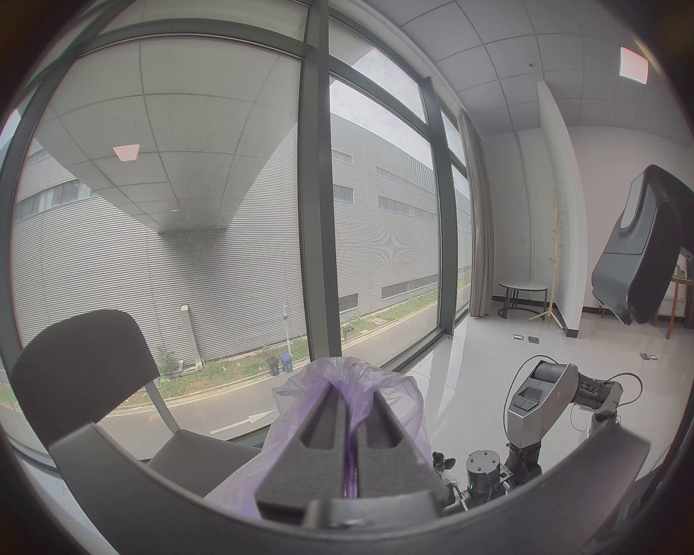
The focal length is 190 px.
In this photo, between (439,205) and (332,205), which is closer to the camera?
(332,205)

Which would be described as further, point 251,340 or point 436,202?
point 436,202

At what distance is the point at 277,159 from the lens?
2.321ft

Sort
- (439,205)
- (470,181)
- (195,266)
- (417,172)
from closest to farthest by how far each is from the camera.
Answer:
(195,266), (417,172), (439,205), (470,181)

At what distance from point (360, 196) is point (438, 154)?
52.45 inches

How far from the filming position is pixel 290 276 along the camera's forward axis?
0.804 m

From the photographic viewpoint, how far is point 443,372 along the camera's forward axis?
1.196m

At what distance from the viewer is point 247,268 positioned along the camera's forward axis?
682 millimetres

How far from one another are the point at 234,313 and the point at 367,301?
722 millimetres

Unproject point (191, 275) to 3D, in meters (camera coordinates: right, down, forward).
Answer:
(-0.553, -0.012, 0.551)

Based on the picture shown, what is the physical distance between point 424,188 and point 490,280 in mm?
1623

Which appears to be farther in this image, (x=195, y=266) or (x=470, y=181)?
(x=470, y=181)

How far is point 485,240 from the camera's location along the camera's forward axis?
2058 mm

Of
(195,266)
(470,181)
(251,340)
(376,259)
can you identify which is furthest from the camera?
(470,181)

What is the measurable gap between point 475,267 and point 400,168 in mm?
1675

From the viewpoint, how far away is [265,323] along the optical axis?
0.746 metres

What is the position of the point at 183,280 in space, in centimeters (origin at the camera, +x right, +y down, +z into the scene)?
(-57.5, 0.6, 53.4)

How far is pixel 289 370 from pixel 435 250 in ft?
5.212

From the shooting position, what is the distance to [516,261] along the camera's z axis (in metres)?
2.446

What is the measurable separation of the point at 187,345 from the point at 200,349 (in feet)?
0.176

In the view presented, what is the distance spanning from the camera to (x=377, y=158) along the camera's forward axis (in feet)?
3.610

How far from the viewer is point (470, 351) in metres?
1.420

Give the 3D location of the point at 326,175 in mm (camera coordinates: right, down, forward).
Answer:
(-77, -411, 687)
